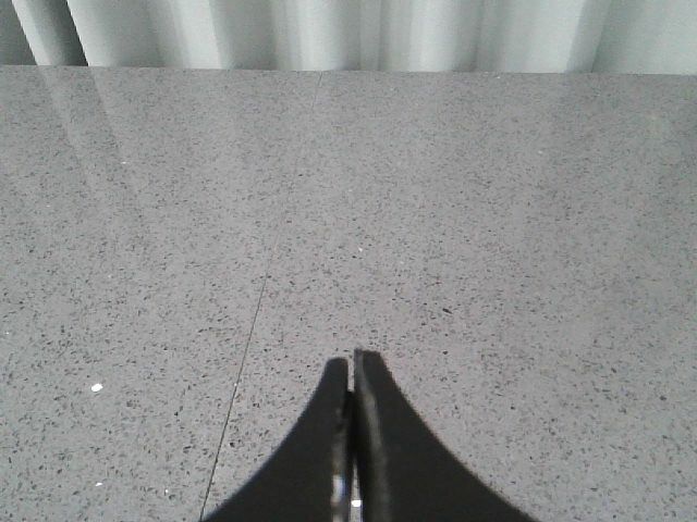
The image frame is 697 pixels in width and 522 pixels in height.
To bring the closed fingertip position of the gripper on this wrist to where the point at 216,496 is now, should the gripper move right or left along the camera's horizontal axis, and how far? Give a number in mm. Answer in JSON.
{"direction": "left", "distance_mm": 65}

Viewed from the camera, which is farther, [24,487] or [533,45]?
[533,45]

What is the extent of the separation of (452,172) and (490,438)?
0.247 m

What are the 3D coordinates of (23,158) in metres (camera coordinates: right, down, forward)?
(-0.290, -0.081, 0.488)

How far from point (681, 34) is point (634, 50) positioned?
47 mm

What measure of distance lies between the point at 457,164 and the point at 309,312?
21.0 centimetres

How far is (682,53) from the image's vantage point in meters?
0.592

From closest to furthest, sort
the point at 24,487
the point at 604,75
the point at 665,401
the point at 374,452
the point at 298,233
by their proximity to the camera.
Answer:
the point at 374,452 → the point at 24,487 → the point at 665,401 → the point at 298,233 → the point at 604,75

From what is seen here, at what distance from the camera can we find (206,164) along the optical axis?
0.478 meters

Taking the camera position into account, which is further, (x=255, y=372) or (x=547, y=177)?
(x=547, y=177)

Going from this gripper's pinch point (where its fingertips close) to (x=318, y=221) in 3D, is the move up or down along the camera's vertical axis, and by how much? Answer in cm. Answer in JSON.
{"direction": "up", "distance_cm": 5.3}

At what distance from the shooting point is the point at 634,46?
2.000 feet

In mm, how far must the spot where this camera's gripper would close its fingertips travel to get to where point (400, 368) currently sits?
203

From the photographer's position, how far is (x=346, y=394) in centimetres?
9.4

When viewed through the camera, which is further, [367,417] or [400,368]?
[400,368]

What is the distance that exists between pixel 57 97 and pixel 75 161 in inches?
5.55

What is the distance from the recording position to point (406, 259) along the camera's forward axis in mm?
383

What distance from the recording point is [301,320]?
0.343 meters

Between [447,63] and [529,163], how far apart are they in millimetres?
210

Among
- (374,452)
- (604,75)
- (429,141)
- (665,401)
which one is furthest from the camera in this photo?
(604,75)

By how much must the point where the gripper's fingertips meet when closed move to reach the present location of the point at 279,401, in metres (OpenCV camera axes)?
(-0.040, 0.054, 0.183)

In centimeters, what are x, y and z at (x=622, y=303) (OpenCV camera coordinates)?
(17.9, 3.6, 34.9)

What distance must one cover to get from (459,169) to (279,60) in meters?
0.300

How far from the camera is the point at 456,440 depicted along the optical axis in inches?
11.04

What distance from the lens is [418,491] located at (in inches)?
2.62

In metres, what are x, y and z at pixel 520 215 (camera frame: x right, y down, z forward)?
(0.136, -0.025, 0.418)

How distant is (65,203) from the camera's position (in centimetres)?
43.7
